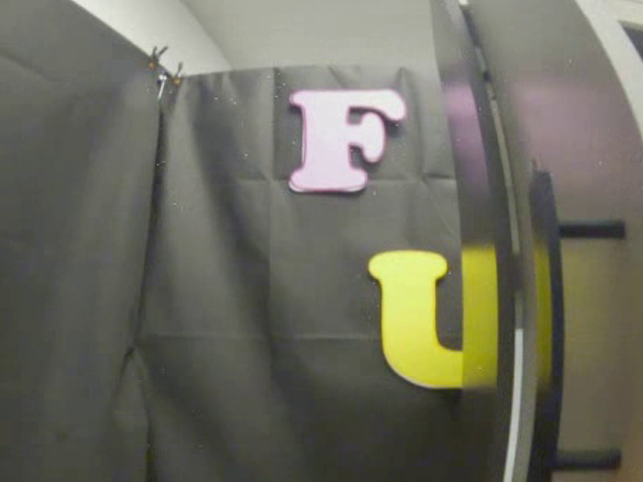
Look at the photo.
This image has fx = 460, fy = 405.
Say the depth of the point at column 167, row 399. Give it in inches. approx. 33.7 inches
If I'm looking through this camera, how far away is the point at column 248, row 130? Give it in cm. approx. 107.9 centimeters
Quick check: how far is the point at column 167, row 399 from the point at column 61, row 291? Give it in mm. approx. 349 millimeters
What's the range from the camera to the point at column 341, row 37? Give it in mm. approx. 2714 millimeters
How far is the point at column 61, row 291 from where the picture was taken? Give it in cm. approx. 71.3 centimeters
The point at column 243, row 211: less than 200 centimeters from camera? yes
